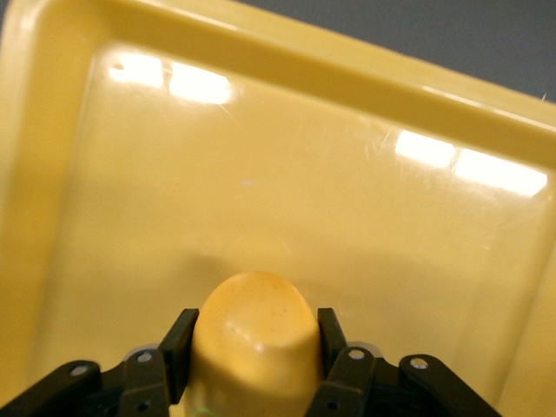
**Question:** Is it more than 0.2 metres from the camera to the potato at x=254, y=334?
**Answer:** No.

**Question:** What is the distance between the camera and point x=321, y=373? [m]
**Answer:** Somewhere near 0.130 metres.

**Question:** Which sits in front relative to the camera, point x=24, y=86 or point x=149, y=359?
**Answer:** Point x=149, y=359 is nearer.

